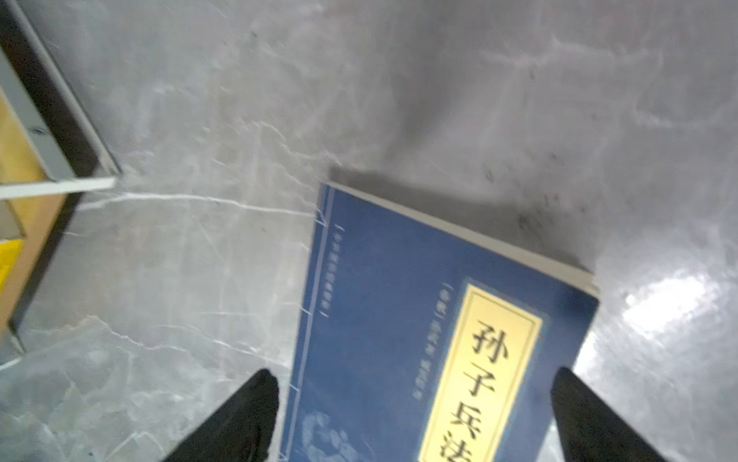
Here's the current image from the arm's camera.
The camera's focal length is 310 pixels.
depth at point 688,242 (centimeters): 10
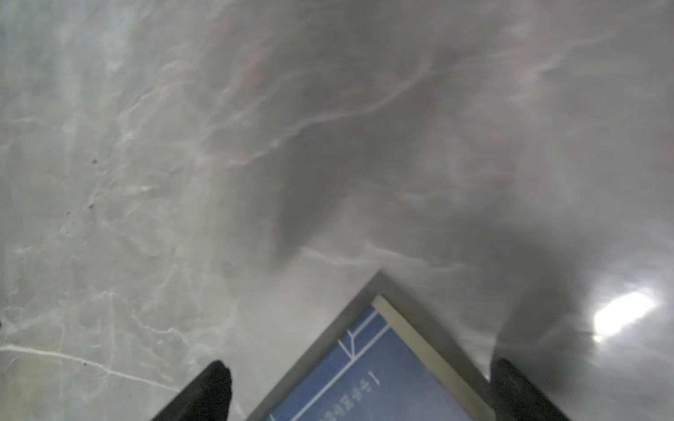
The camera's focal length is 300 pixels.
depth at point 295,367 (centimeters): 13
